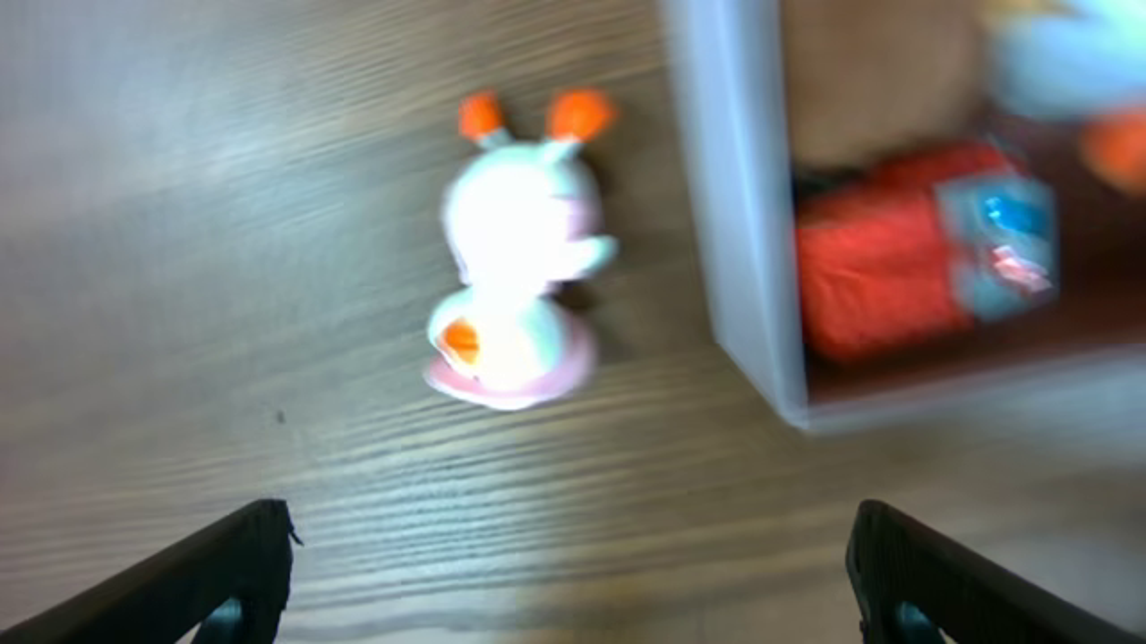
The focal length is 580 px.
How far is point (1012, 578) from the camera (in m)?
0.067
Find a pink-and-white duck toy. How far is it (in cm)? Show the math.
Pixel: (514, 346)
Endpoints: (506, 408), (541, 142)
Apparent size = sqrt((541 - 506)^2 + (408 - 142)^2) = 268 px
Actual size: about 9.8 cm
Depth = focal length * actual size / apparent size = 580 * 9.8 / 268 = 21.2 cm
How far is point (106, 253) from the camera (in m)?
0.252
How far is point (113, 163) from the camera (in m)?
0.242
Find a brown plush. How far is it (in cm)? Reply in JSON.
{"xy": [885, 56], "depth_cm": 16.0}
